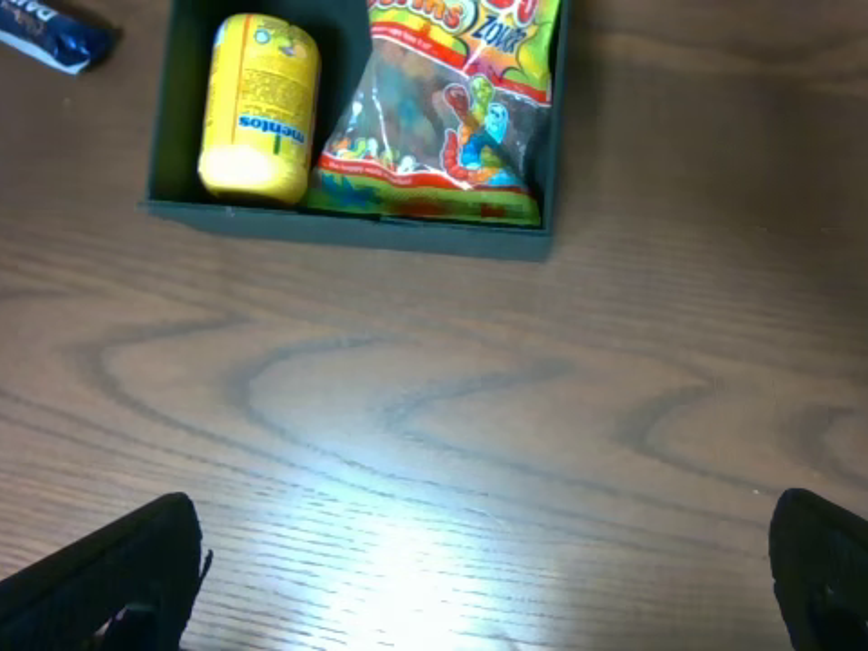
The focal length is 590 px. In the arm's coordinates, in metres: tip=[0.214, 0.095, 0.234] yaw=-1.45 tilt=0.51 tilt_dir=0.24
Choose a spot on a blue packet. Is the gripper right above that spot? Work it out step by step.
Blue packet: at (49, 35)
Where the gripper would land: (505, 418)
Offset right in the picture ≈ -0.271 m
Offset up in the picture ≈ 0.223 m
Picture right, in the arm's axes = (cos(yaw), sin(yaw)) = (cos(-1.45), sin(-1.45)) = (0.121, -0.993)
Picture up, in the arm's axes = (-sin(yaw), cos(yaw)) = (0.993, 0.121)
Move = offset right × picture right + offset up × picture up = -0.271 × (0.121, -0.993) + 0.223 × (0.993, 0.121) = (0.189, 0.296) m
Goal = tip + move = (0.214, 0.095) + (0.189, 0.296) = (0.403, 0.391) m
Length of the move = √(0.189² + 0.296²) = 0.351 m
Lined up (within 0.02 m)? 0.351 ≥ 0.02, so no
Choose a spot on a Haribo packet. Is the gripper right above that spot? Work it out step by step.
Haribo packet: at (442, 120)
Where the gripper would land: (505, 418)
Offset right in the picture ≈ -0.035 m
Offset up in the picture ≈ 0.161 m
Picture right, in the arm's axes = (cos(yaw), sin(yaw)) = (cos(-1.45), sin(-1.45)) = (0.121, -0.993)
Picture up, in the arm's axes = (-sin(yaw), cos(yaw)) = (0.993, 0.121)
Move = offset right × picture right + offset up × picture up = -0.035 × (0.121, -0.993) + 0.161 × (0.993, 0.121) = (0.156, 0.054) m
Goal = tip + move = (0.214, 0.095) + (0.156, 0.054) = (0.370, 0.149) m
Length of the move = √(0.156² + 0.054²) = 0.165 m
Lined up (within 0.02 m)? 0.165 ≥ 0.02, so no
